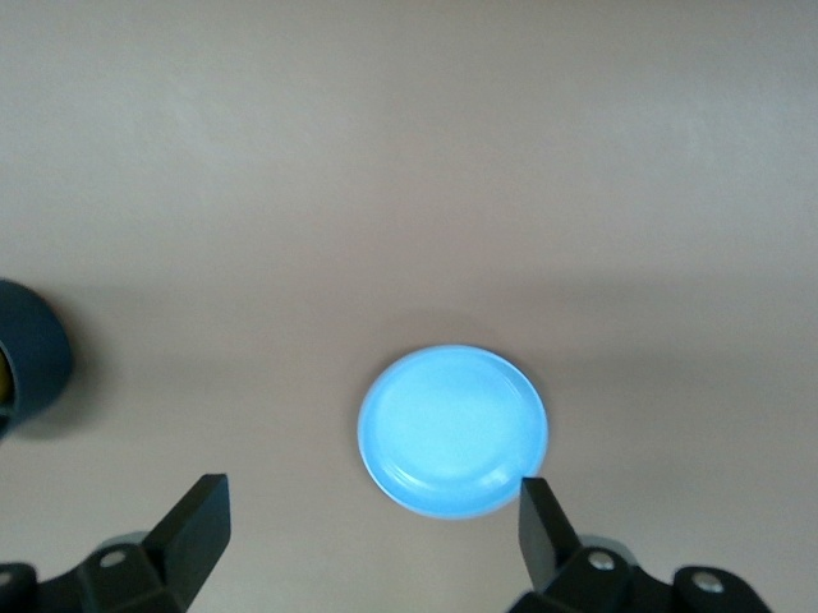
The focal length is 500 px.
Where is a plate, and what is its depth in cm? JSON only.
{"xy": [453, 424], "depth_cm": 53.9}
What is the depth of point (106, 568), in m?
0.101
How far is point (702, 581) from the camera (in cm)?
9.6
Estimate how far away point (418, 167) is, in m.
0.485
